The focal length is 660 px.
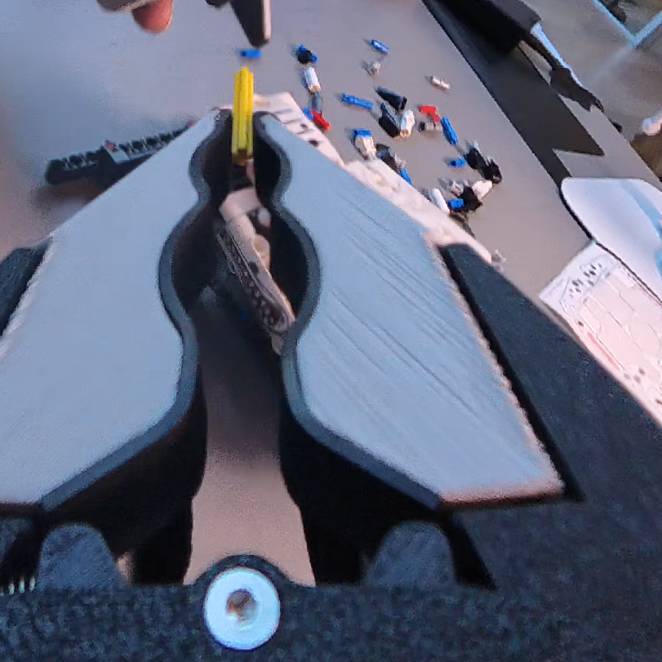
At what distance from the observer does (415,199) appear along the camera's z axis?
0.752 feet

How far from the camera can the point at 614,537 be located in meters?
0.070

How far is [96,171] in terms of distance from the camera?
0.254 metres

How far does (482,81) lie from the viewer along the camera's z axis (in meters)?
0.537

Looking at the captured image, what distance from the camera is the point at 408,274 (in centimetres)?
9.3

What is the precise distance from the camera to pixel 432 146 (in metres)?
0.433
